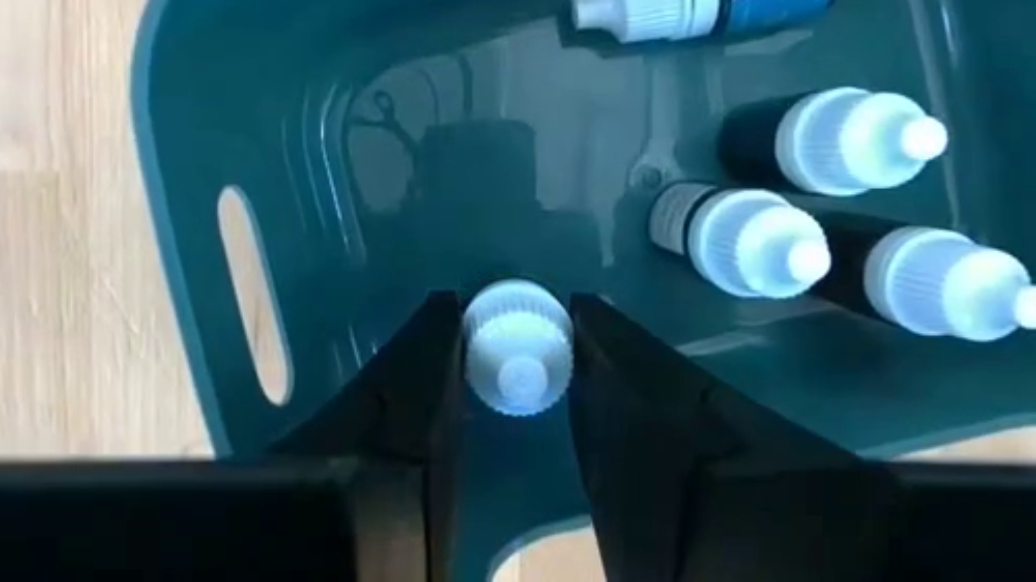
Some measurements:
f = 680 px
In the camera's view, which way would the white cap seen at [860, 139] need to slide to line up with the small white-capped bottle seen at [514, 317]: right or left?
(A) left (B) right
(A) left
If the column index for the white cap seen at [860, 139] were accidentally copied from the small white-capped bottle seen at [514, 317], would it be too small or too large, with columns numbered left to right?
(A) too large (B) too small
(B) too small
